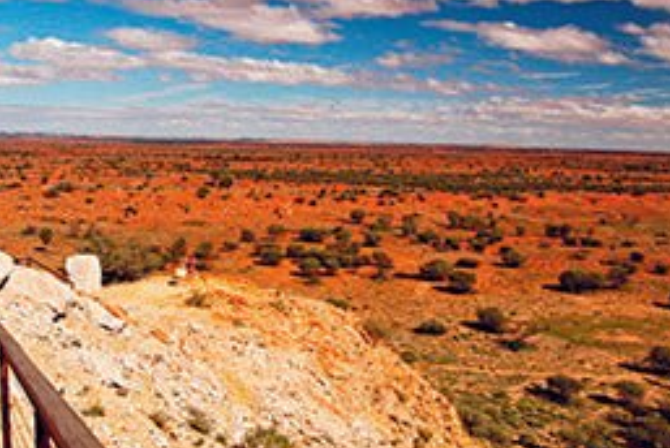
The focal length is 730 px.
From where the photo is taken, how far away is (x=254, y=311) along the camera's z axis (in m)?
17.4

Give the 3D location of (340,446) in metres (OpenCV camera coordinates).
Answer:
(0.10, 3.98, 12.96)

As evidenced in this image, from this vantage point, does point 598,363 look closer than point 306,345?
No

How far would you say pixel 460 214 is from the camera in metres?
54.1

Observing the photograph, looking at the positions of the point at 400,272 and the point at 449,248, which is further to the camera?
the point at 449,248

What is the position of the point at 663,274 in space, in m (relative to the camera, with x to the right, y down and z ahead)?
(16.05, 2.50, 35.30)

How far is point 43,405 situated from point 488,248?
40.6m

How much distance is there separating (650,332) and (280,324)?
14727mm

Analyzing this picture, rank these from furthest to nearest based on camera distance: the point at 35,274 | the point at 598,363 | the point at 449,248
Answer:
the point at 449,248 > the point at 598,363 > the point at 35,274

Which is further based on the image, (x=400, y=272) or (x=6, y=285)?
(x=400, y=272)

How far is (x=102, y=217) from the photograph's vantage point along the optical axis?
1790 inches

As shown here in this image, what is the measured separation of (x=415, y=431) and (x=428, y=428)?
387 mm

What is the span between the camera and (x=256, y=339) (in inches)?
636

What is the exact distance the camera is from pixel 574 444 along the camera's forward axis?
15.4 metres

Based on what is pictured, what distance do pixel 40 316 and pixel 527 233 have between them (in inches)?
1560

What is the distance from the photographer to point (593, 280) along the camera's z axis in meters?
32.0

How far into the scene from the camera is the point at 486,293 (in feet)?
99.9

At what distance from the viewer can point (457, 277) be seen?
105ft

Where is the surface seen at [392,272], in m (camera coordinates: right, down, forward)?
(2.69, 2.26, 33.72)

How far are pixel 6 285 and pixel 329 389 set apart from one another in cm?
668

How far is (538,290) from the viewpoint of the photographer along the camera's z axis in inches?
1233

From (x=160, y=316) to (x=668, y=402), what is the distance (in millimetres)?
12741

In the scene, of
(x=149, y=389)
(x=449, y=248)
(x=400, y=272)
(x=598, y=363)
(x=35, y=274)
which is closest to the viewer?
(x=149, y=389)
